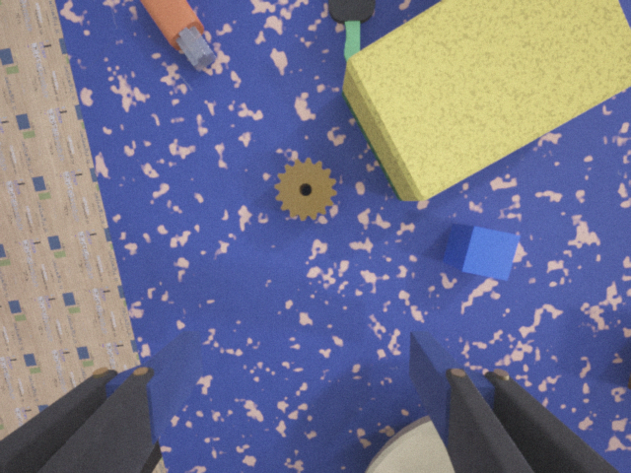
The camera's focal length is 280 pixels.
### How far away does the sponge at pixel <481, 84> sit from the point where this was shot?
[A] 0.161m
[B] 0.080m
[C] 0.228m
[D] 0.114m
[D] 0.114m

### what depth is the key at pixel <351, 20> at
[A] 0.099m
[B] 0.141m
[B] 0.141m

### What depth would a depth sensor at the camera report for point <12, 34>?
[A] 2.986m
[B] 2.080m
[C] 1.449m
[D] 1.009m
[D] 1.009m

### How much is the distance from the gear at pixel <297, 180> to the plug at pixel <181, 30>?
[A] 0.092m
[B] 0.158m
[A] 0.092m

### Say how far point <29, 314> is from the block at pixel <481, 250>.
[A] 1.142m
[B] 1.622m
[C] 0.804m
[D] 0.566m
[B] 1.622m

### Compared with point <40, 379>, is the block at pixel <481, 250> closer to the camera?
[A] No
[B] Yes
[B] Yes

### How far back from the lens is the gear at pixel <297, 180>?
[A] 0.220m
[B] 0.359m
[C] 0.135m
[C] 0.135m

